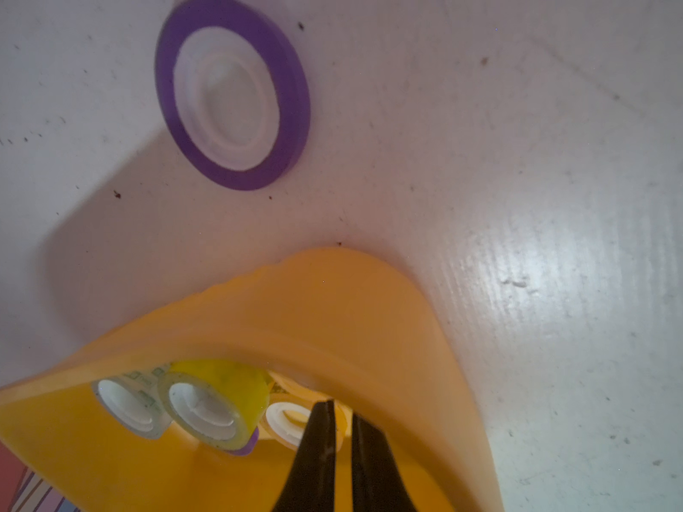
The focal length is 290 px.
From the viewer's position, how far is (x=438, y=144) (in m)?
0.089

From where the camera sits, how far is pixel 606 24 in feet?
0.216

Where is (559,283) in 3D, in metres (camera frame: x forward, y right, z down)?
(0.095, 0.074, 0.009)

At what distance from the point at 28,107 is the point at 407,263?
7.21 inches

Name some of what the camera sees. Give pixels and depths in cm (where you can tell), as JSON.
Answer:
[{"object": "transparent tape", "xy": [144, 380]}, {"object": "white-cored orange roll", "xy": [285, 423], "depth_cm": 17.5}, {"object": "loose purple roll", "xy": [233, 95], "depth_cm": 10.3}]

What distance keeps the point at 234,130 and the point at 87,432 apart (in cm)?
21.4

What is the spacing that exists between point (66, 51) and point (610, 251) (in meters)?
0.208

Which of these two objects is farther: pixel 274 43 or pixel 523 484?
pixel 523 484

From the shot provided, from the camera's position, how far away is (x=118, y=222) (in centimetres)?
15.2

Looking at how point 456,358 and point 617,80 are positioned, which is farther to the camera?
point 456,358

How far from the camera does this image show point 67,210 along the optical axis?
16.1 centimetres

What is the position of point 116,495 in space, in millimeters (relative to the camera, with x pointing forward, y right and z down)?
(201, -153, 152)

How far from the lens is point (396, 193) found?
10.0 cm

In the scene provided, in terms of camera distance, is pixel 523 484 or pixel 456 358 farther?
pixel 523 484

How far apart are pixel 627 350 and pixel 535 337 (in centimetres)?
2.9

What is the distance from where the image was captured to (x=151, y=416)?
163 mm

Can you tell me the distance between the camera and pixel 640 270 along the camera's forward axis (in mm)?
86

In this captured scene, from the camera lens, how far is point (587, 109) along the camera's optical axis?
0.241 ft
